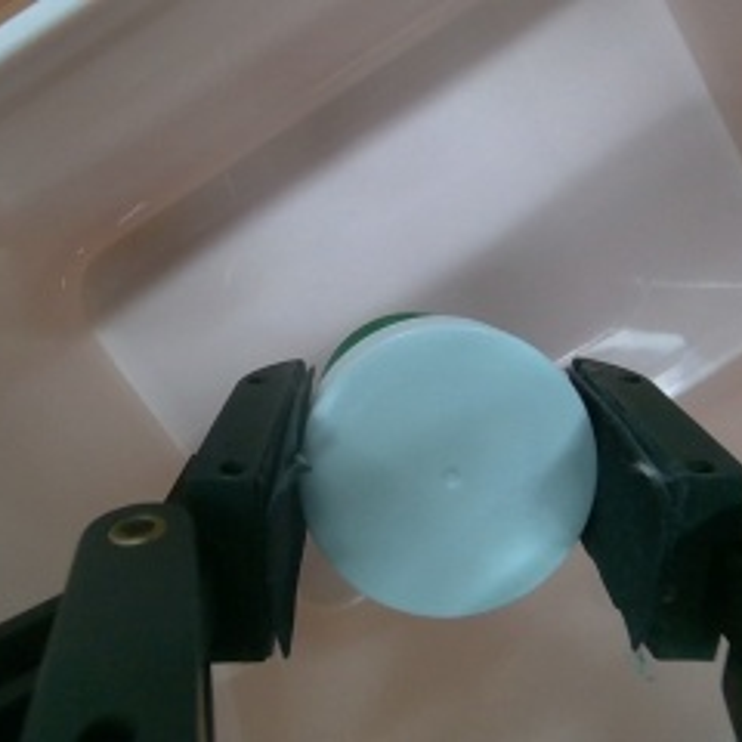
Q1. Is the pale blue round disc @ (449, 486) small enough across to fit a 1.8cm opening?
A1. nope

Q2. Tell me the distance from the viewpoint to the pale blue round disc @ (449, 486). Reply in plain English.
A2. In this image, the depth of the pale blue round disc @ (449, 486) is roughly 3in.

